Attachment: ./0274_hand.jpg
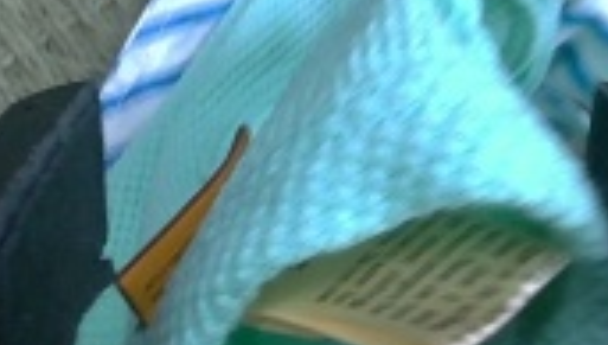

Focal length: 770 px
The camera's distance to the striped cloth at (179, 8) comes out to 19cm.
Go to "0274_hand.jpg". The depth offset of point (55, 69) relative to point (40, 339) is 13cm.
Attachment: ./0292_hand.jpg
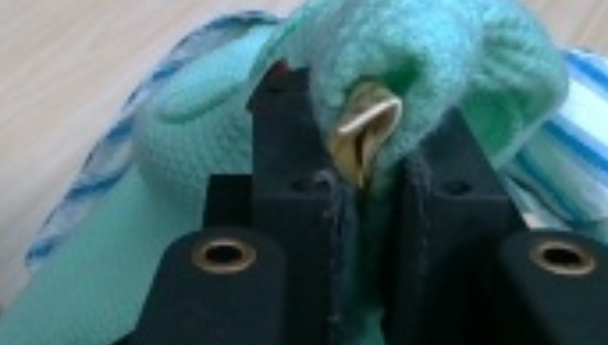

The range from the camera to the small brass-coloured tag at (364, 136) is 9cm.
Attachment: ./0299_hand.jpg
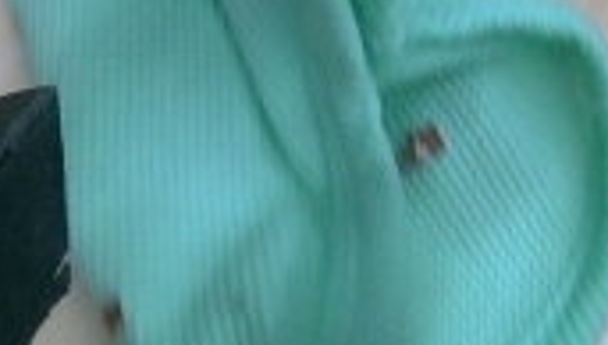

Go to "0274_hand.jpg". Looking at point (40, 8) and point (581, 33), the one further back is point (40, 8).
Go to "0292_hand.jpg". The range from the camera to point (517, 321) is 7cm.
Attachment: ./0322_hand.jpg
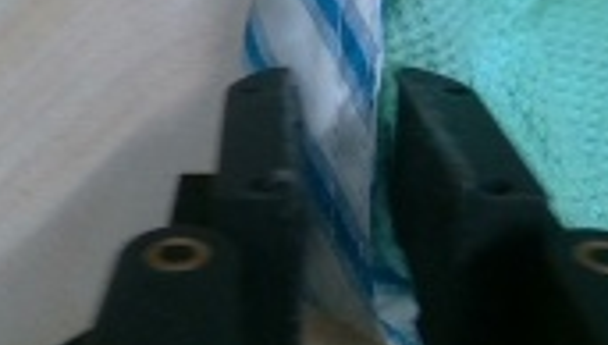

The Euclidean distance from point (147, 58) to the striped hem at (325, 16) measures 4cm.
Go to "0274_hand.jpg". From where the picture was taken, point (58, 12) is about 21cm away.
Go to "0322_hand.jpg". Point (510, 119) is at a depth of 11cm.
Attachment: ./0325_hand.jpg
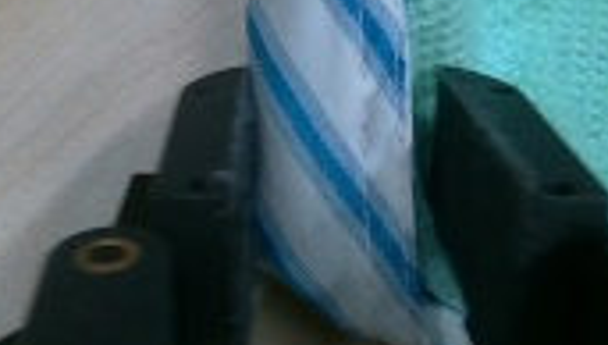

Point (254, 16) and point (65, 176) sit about 4cm from each other.
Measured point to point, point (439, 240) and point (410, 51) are 2cm apart.
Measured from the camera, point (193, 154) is 8cm away.
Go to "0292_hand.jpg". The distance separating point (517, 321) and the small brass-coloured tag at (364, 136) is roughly 3cm.
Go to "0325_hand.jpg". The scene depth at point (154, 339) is 6cm.
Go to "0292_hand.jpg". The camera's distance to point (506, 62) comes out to 11cm.
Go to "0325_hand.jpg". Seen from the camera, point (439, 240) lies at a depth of 9cm.
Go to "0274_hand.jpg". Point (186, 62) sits 19cm from the camera.
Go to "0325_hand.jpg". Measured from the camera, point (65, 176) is 11cm away.
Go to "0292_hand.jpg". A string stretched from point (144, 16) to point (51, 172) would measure 11cm.
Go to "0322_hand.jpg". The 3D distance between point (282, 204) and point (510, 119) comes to 5cm.
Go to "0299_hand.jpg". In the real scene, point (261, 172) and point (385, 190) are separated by 3cm, point to point.
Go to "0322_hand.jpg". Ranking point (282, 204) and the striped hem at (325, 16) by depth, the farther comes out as the striped hem at (325, 16).
